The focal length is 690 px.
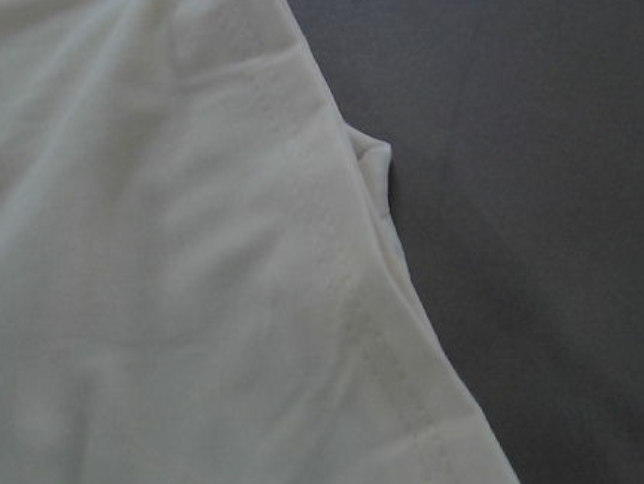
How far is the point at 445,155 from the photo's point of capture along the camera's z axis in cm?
19.4

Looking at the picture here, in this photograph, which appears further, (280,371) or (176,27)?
(176,27)

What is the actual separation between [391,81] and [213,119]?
54 millimetres

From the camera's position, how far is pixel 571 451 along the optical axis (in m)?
0.17

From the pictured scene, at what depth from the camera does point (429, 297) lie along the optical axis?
18.5cm

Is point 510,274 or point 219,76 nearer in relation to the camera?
point 510,274

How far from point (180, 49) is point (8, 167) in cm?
6.3

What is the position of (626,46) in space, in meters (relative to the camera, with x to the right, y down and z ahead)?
(0.085, -0.054, 0.195)

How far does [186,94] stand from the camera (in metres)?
0.21

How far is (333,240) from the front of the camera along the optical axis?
0.602 feet

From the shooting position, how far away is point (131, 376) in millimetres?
182

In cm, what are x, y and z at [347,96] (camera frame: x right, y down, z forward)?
(0.7, -4.3, 20.3)

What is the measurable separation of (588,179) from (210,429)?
120 mm

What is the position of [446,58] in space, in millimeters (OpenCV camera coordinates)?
(36, -53, 201)

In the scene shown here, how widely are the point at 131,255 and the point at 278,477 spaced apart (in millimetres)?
73

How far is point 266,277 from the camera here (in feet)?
0.62

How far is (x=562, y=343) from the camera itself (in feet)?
0.58

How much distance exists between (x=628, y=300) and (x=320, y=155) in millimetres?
87

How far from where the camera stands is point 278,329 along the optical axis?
0.18m

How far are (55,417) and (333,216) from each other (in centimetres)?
9.1
